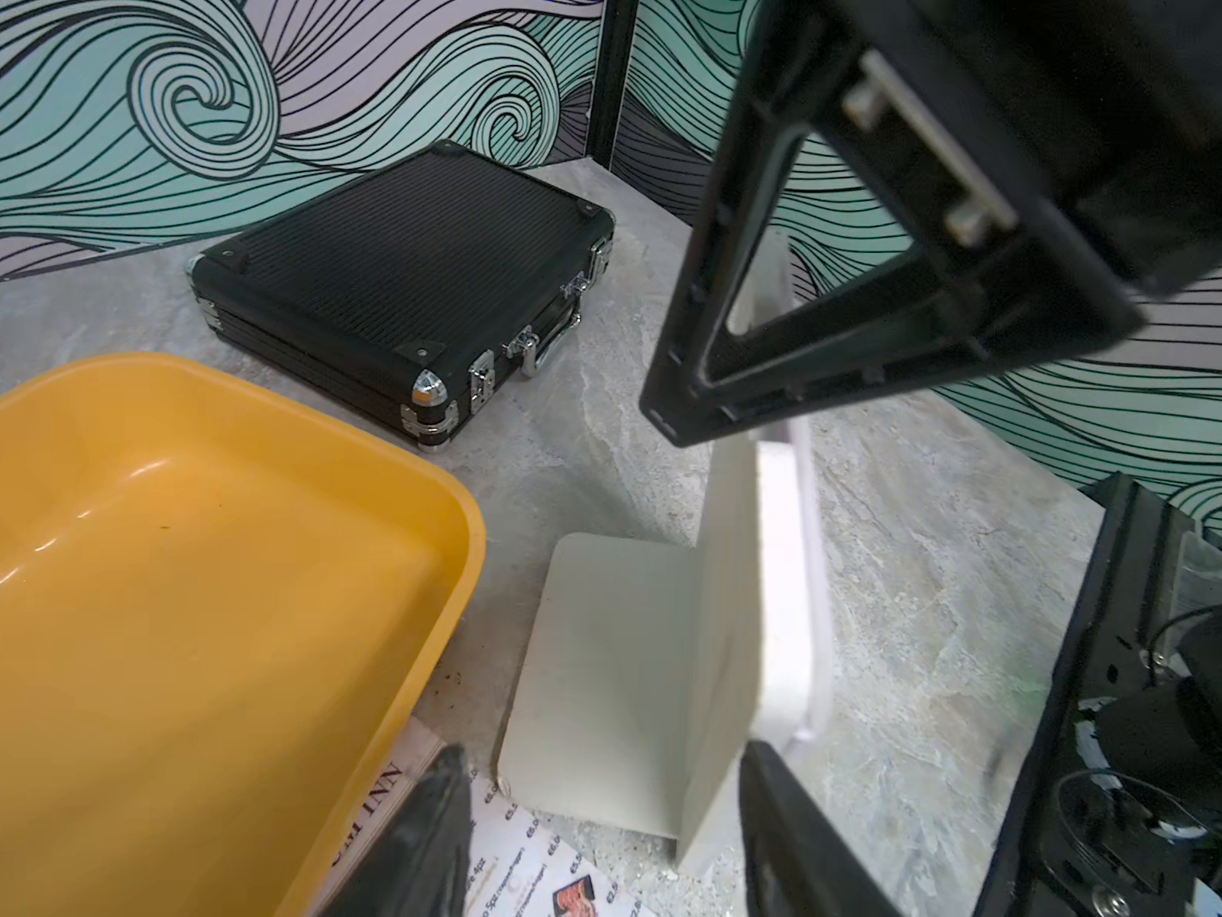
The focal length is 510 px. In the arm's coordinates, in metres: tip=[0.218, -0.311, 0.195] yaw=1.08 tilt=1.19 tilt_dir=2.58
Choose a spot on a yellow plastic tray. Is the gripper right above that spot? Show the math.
Yellow plastic tray: pixel (178, 575)
Spot straight below the gripper: (529, 868)
Error right in the image ≈ -0.203 m
Error up in the image ≈ 0.118 m
Image right, in the arm's axes = (cos(yaw), sin(yaw)) = (cos(1.08), sin(1.08)) = (0.471, 0.882)
Image up, in the arm's axes = (-sin(yaw), cos(yaw)) = (-0.882, 0.471)
Move = error right × image right + error up × image up = -0.203 × (0.471, 0.882) + 0.118 × (-0.882, 0.471) = (-0.200, -0.123) m
Goal = tip + move = (0.218, -0.311) + (-0.200, -0.123) = (0.018, -0.434) m
Length of the move = √((-0.200)² + (-0.123)²) = 0.235 m
Lined up (within 0.02 m)? 0.235 ≥ 0.02, so no
